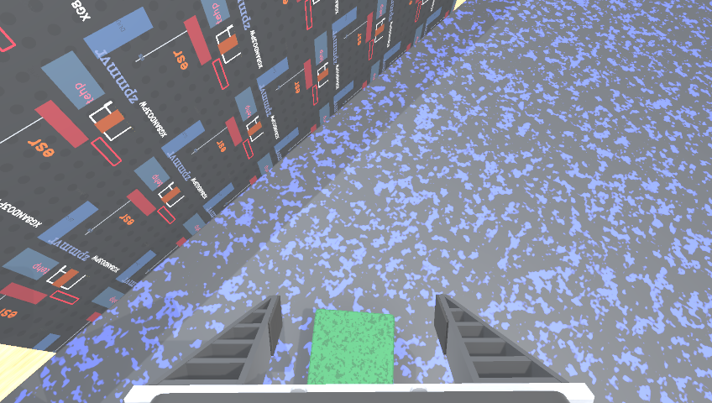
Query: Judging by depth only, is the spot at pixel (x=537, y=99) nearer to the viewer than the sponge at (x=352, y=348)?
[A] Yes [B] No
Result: B
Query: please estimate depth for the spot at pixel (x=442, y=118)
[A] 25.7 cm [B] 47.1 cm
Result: B
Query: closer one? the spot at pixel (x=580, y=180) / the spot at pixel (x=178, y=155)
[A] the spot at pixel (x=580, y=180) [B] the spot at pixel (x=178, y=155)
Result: A
